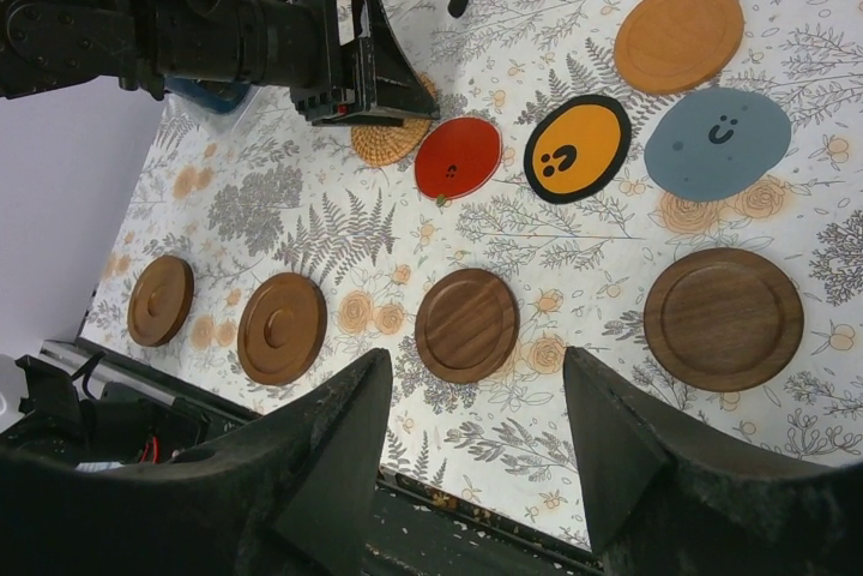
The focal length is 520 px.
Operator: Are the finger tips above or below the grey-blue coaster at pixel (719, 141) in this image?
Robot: Below
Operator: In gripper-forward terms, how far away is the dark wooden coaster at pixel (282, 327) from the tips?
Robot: About 21.2 centimeters
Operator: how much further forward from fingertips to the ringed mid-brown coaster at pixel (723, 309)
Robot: About 11.4 centimeters
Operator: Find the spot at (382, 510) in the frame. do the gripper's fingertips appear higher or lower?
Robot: Higher
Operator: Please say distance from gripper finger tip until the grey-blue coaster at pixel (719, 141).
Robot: About 28.4 centimeters
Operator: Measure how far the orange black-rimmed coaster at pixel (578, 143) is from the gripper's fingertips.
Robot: About 29.2 centimeters
